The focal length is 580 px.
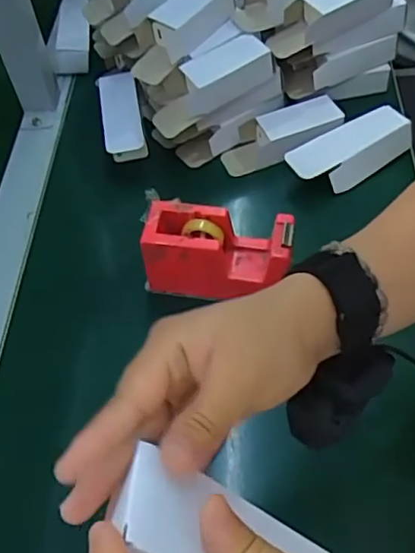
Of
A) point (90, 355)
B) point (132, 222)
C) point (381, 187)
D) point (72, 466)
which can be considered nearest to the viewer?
point (72, 466)

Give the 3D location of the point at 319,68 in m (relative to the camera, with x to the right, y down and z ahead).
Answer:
(0.123, -0.228, 0.633)

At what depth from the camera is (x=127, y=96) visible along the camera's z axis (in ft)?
2.171

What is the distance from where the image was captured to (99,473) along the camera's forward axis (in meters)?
0.234

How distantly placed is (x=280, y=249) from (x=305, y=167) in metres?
0.147

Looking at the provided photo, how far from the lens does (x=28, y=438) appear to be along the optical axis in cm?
79.2

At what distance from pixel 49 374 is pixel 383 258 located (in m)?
0.581

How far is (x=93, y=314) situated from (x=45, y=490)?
248 millimetres

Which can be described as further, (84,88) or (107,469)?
(84,88)

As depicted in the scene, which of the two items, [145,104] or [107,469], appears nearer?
[107,469]

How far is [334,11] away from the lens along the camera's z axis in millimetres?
576

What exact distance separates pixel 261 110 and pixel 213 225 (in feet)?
0.663

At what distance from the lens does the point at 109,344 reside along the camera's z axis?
2.627 feet

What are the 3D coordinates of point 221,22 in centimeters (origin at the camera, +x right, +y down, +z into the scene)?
(1.5, -27.5, 62.4)

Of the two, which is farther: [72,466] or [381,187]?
[381,187]

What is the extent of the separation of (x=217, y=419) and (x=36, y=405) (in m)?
0.613

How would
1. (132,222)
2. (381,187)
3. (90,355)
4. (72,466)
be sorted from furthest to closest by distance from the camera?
(90,355), (132,222), (381,187), (72,466)

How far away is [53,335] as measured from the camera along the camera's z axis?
77.2cm

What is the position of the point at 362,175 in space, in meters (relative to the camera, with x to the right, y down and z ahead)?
(0.162, -0.107, 0.609)

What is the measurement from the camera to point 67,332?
0.775 meters

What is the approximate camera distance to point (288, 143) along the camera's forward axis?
616mm

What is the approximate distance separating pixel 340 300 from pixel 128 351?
0.568 meters

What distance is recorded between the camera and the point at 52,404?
799mm
